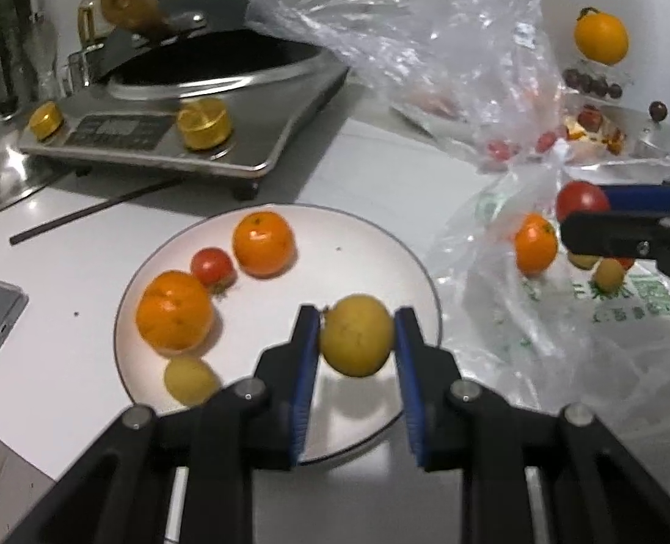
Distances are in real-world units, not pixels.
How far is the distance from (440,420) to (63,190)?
1.441 ft

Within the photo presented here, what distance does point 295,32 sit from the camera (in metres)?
0.378

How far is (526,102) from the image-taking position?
0.329m

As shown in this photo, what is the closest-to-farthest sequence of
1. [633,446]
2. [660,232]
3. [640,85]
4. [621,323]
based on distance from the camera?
[660,232] < [633,446] < [621,323] < [640,85]

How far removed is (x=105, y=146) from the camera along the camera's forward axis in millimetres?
266

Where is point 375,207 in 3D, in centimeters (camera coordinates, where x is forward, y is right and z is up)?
(31.5, 3.4, 5.4)

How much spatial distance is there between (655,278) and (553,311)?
0.445ft

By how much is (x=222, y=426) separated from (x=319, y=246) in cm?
19.3

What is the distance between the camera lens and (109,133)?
0.902ft

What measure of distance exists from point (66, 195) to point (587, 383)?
493mm

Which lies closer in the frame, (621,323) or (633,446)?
(633,446)

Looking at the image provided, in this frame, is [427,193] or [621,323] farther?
[427,193]

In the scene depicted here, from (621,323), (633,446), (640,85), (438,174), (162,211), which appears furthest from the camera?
(640,85)

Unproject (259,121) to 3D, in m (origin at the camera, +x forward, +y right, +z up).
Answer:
(0.260, -0.057, 0.111)

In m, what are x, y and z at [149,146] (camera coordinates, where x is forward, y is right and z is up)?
(0.259, -0.148, 0.094)

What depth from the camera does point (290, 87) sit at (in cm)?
31.2

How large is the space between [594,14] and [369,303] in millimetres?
625

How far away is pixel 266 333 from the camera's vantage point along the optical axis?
0.211 m

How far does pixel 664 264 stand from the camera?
0.092 m

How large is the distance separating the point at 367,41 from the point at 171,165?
28.3cm

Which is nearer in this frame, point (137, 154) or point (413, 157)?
point (137, 154)

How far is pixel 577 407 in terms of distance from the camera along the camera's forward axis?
6.8 cm

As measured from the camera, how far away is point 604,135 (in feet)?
1.248
